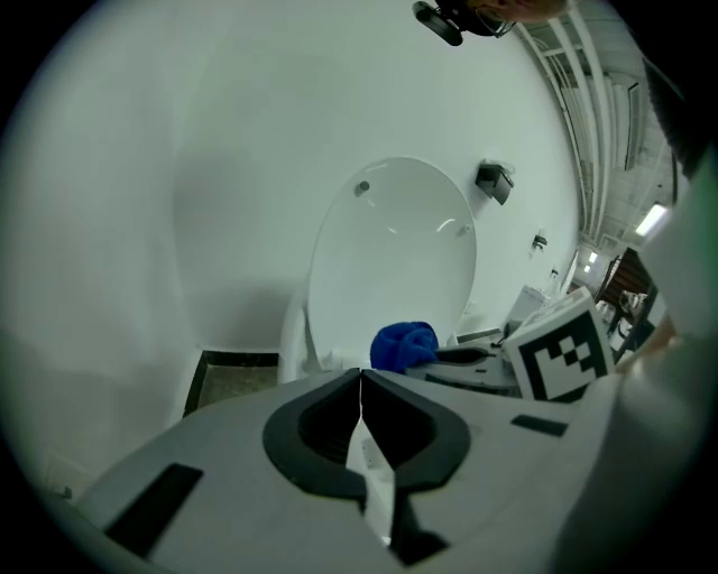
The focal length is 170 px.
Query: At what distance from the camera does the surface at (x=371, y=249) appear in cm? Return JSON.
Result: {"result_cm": 28.1}
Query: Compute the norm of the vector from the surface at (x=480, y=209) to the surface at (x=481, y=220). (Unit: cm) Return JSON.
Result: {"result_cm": 6.1}
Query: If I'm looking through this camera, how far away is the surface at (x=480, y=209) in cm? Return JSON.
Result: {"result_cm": 67.6}
